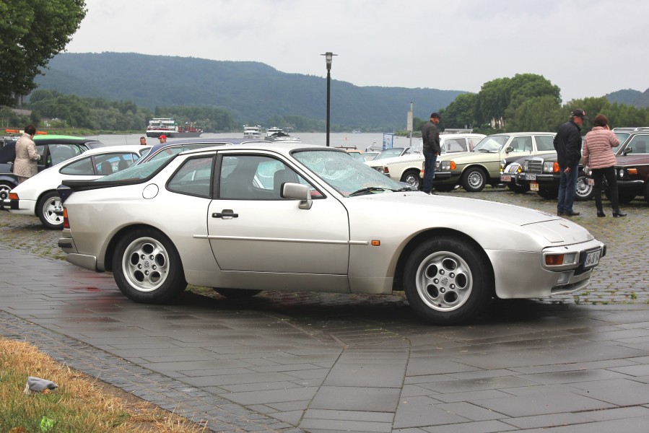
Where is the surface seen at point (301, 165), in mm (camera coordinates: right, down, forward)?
(-200, -440, 7539)

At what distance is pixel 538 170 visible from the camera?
2102cm

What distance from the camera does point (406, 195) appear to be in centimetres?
756

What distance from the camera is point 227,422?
14.1 ft

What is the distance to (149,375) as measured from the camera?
5293mm

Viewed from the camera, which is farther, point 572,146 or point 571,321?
point 572,146

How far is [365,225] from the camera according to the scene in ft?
23.0

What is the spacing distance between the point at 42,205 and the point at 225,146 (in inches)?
371

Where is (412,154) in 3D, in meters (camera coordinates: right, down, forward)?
(2.89, -2.05, 28.64)

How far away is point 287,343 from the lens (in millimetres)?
6375

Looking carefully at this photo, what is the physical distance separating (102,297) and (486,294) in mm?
3852

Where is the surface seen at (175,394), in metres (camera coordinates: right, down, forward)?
(-0.82, 0.99, 4.84)

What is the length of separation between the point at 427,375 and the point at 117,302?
382 centimetres

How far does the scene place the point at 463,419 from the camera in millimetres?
4383

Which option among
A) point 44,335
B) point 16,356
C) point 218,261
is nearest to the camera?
point 16,356

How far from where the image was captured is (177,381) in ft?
17.0

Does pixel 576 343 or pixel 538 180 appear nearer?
pixel 576 343

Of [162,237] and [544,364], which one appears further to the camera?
[162,237]

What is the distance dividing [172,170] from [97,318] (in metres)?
1.58

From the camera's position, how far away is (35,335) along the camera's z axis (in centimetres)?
638

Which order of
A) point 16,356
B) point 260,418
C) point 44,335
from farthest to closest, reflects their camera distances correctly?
1. point 44,335
2. point 16,356
3. point 260,418

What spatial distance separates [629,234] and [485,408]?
9.71 meters

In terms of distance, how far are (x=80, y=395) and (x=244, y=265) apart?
298cm
